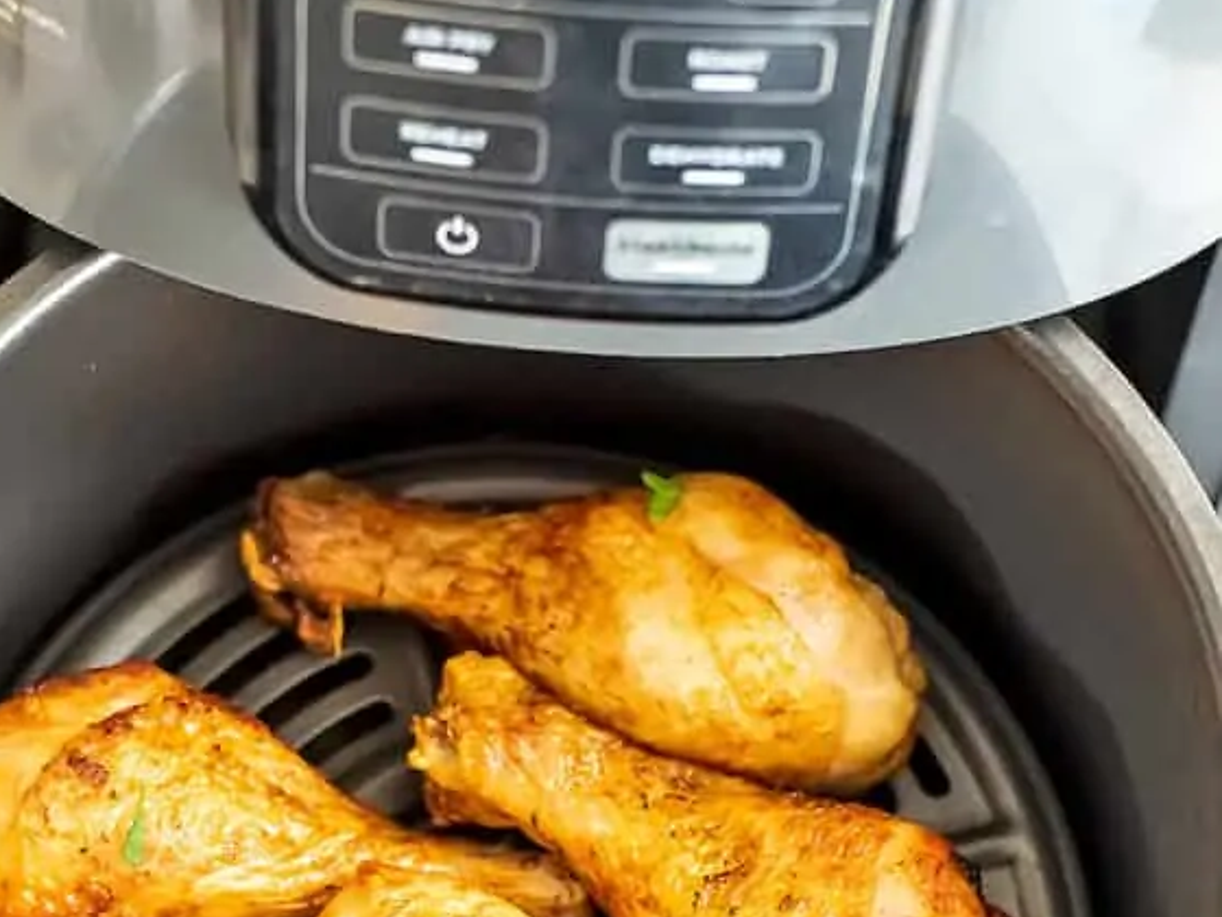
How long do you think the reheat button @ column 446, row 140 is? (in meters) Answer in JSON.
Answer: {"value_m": 0.029}
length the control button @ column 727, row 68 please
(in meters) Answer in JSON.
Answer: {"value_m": 0.030}
